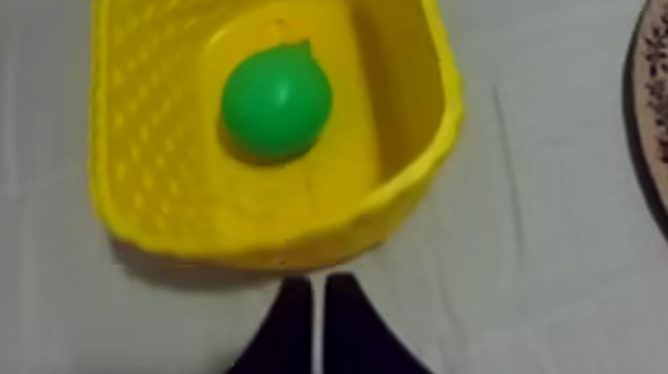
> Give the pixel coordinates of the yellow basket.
x=420, y=32
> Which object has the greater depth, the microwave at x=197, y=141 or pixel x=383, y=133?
no microwave in view
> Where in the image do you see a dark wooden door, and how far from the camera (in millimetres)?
not in this picture
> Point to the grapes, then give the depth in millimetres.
no grapes visible
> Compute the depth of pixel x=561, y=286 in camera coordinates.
352 mm
